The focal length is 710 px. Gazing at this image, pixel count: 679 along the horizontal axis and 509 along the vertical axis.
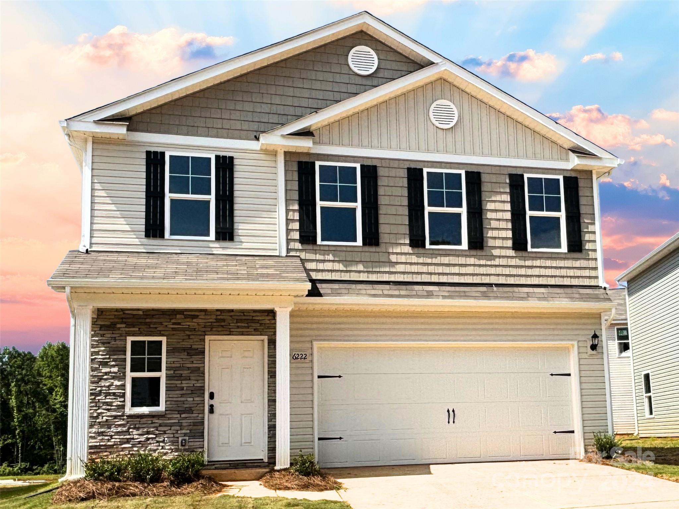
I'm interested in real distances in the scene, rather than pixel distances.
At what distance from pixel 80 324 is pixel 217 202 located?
3.23m

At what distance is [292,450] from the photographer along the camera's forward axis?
12117 millimetres

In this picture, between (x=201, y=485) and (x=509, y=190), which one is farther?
(x=509, y=190)

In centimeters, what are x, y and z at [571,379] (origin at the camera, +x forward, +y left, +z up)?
(1376, -447, -241)

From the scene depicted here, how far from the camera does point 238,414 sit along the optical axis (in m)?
12.1

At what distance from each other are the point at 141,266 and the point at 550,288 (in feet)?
25.1

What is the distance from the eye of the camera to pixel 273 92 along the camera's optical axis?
13.4 metres

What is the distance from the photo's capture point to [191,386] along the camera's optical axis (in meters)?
11.9

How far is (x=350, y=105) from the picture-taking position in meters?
13.3

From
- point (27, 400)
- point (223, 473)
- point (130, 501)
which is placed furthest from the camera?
point (27, 400)

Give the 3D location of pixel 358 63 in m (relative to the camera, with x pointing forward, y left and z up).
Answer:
(14.03, -0.37, 3.77)

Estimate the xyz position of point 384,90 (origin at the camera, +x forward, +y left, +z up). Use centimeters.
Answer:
(1342, -85, 309)

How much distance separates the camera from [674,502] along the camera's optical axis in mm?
9445

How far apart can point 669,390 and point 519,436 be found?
863 centimetres

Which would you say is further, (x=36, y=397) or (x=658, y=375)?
(x=36, y=397)

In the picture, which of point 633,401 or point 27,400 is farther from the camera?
point 27,400

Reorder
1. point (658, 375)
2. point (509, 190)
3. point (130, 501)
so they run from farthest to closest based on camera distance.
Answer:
point (658, 375), point (509, 190), point (130, 501)

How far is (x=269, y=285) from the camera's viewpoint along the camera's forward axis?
11148mm

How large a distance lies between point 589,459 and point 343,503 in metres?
5.94

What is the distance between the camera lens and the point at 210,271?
1148cm

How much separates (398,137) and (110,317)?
6.18 m

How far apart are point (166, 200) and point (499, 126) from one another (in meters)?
6.67

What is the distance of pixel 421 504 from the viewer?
30.8ft
